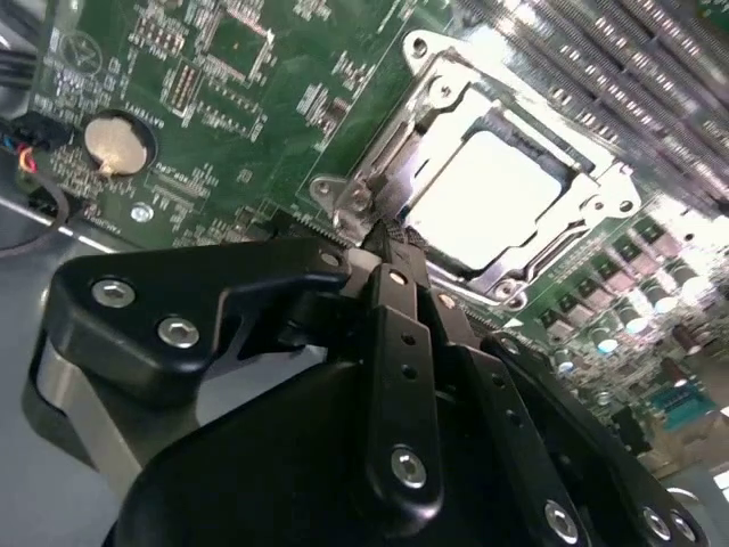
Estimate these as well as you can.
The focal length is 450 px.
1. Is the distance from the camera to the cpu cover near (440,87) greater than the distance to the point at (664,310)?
No.
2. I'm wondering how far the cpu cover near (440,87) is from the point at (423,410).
9.9 cm.
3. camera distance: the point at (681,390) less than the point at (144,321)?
No.
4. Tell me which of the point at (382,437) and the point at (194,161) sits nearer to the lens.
The point at (382,437).
